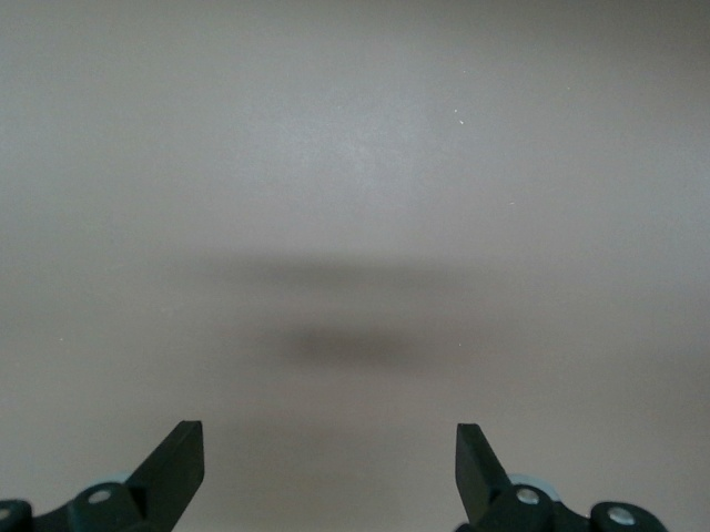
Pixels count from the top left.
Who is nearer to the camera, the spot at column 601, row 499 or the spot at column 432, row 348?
The spot at column 432, row 348.
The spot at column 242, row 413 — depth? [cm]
~48.8 cm.
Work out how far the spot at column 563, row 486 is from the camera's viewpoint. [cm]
~54.1 cm.
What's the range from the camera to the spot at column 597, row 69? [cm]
~43.4 cm.
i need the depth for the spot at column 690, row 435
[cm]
~49.8 cm.
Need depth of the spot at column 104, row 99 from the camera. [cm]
~43.3 cm.
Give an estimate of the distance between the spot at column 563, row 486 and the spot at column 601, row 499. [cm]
~6.2 cm.
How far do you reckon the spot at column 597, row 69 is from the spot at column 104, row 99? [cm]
~50.1 cm.
